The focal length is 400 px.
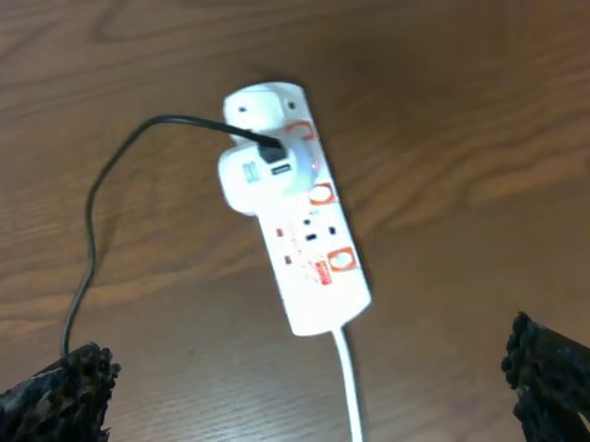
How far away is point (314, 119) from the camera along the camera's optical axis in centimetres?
35.1

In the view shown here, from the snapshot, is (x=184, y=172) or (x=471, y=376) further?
(x=184, y=172)

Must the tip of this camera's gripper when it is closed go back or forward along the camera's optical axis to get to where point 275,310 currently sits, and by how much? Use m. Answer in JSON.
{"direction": "forward", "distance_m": 0.236}

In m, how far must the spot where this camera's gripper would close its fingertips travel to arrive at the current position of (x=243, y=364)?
0.250

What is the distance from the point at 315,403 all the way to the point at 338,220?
148mm

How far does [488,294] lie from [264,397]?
19.7cm

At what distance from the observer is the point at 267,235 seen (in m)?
0.316

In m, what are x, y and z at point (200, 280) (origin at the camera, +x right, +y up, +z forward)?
(-0.080, -0.051, 0.340)

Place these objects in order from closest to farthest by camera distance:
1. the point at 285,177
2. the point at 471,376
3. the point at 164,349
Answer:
the point at 285,177 → the point at 471,376 → the point at 164,349

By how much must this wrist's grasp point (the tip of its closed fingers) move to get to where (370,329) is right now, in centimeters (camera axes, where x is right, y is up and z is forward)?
(6.2, -5.4, 22.8)

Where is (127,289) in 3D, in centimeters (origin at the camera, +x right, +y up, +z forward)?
(-14.5, -5.9, 34.4)

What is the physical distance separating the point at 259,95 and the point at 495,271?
0.780 feet

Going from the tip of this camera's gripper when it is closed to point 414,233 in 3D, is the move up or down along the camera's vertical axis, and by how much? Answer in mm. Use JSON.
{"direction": "up", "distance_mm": 24}

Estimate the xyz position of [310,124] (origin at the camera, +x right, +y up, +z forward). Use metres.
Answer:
(0.013, 0.079, 0.327)

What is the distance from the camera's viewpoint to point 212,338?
1.090 feet

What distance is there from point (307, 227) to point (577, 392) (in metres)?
0.245

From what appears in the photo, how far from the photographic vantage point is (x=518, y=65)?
34.4 centimetres

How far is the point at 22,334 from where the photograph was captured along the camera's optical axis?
1.136 feet

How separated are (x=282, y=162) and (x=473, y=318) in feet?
0.638

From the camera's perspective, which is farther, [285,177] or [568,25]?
[568,25]

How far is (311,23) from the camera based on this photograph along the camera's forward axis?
0.363 meters

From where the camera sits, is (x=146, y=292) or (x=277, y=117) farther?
(x=146, y=292)

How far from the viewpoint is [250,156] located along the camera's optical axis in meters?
0.289

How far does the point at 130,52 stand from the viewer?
1.231ft

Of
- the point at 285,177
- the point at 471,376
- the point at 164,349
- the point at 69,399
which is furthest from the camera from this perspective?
the point at 164,349

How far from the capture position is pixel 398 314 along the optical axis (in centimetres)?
32.3

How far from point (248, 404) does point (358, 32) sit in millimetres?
335
